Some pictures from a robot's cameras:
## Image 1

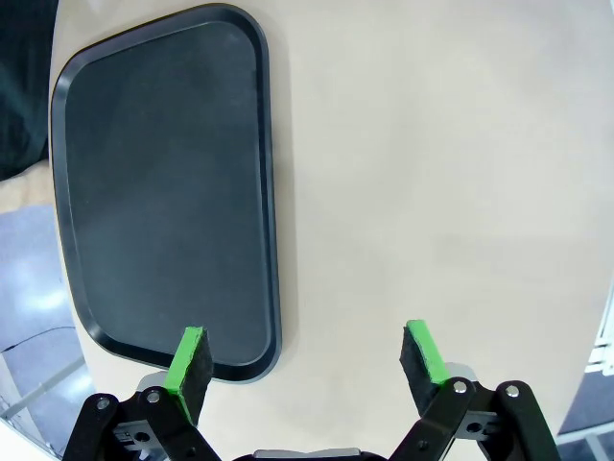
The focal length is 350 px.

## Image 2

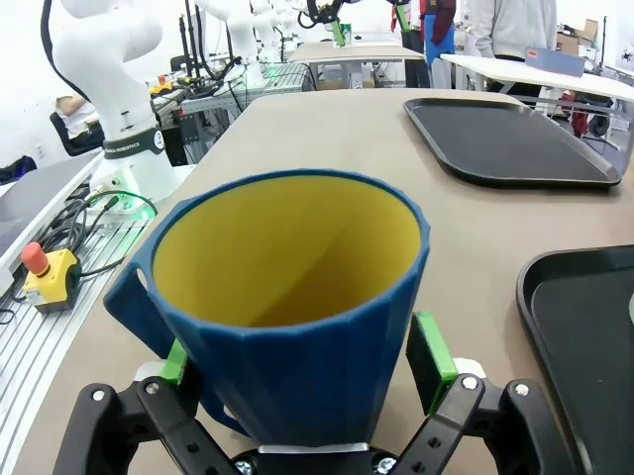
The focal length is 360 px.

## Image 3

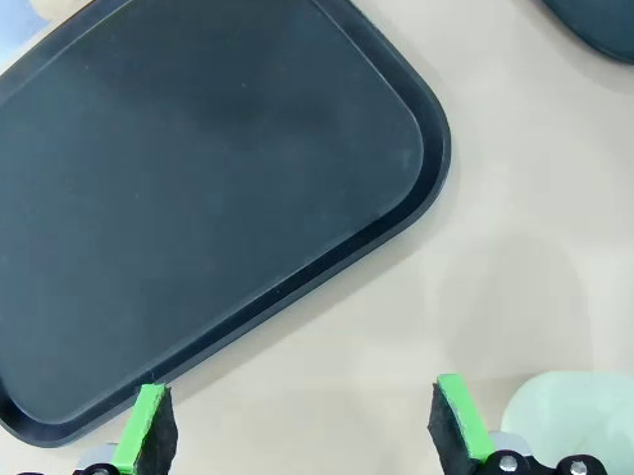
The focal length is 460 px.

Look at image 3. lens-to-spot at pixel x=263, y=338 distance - 25.2 cm.
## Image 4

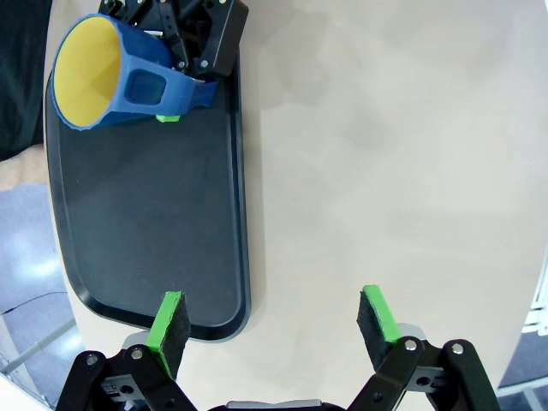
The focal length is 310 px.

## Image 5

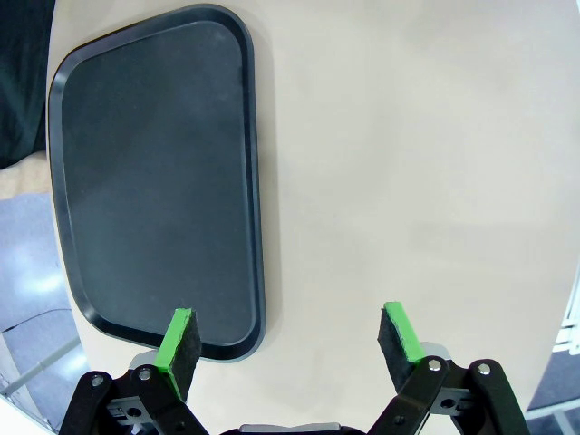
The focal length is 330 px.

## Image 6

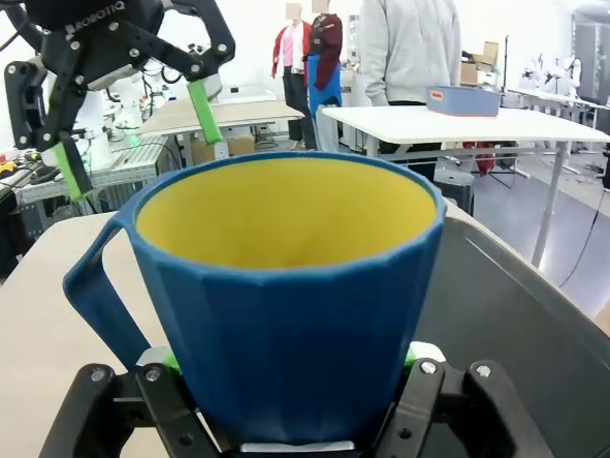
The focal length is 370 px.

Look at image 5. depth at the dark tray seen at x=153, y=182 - 29.9 cm.
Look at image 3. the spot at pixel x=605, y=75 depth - 26.6 cm.
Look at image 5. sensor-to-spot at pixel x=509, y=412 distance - 6.3 cm.
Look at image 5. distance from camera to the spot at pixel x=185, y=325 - 12.5 cm.
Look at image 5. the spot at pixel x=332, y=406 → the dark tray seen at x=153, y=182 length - 29.8 cm.
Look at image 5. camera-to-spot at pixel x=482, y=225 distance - 24.1 cm.
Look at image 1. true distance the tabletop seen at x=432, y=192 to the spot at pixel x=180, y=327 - 26.8 cm.
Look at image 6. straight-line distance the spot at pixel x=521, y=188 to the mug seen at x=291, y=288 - 365.5 cm.
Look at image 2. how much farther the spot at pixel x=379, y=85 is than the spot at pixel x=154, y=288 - 392.7 cm.
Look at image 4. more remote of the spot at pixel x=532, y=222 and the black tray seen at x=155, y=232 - The black tray seen at x=155, y=232.
